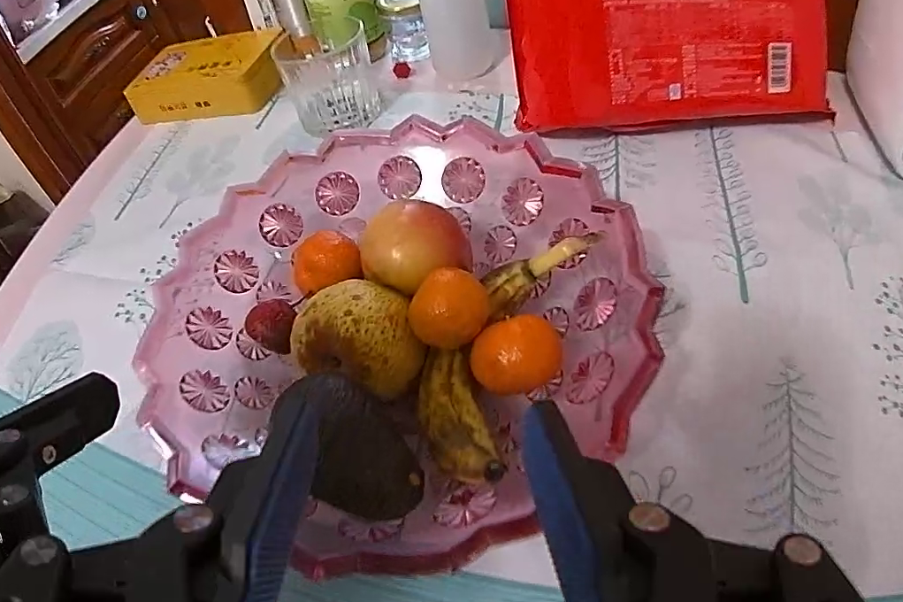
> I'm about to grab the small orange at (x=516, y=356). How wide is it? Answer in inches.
1.7
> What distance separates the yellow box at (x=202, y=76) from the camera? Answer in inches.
20.1
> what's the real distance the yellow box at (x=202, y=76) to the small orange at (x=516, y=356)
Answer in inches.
17.7
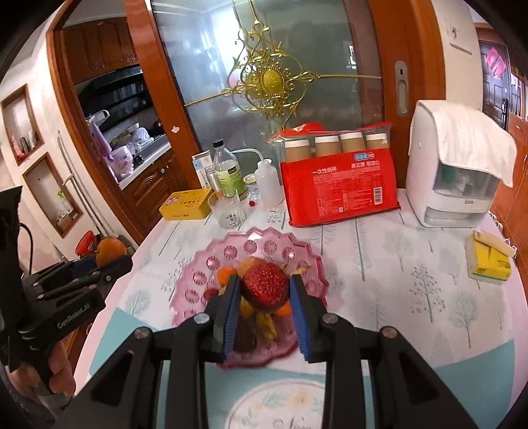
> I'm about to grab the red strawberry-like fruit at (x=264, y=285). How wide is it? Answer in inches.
1.1
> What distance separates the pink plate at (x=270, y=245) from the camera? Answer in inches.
16.1
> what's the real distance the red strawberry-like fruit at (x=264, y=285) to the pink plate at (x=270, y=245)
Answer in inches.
11.7
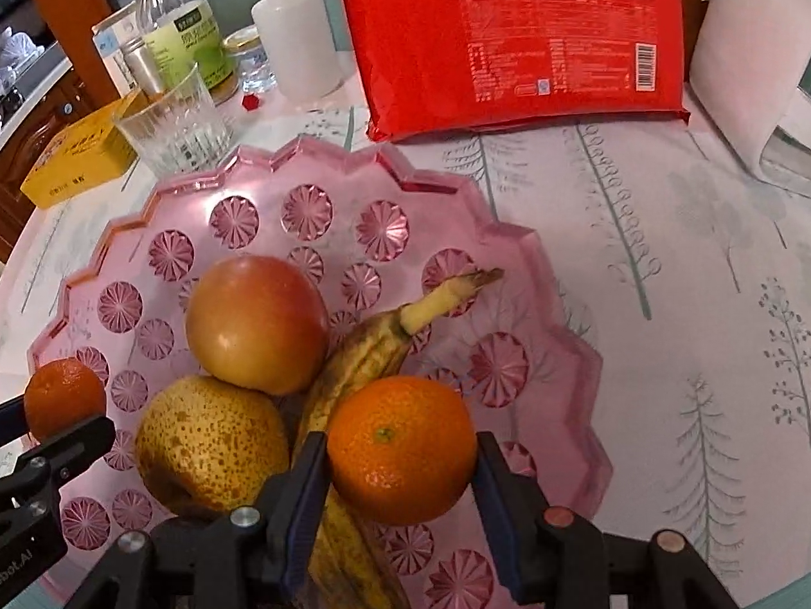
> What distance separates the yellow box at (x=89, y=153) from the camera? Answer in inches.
10.8
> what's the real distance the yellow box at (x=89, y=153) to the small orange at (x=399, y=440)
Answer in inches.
16.6
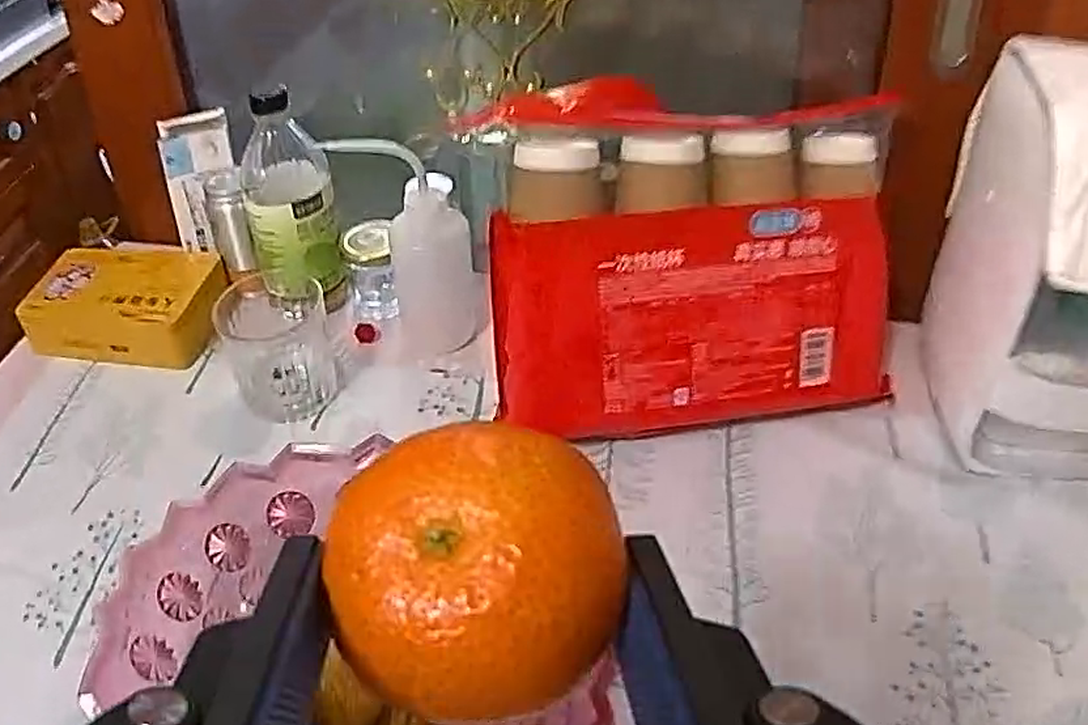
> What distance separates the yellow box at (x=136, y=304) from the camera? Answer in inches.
25.2
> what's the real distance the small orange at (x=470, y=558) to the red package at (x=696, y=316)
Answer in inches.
16.9
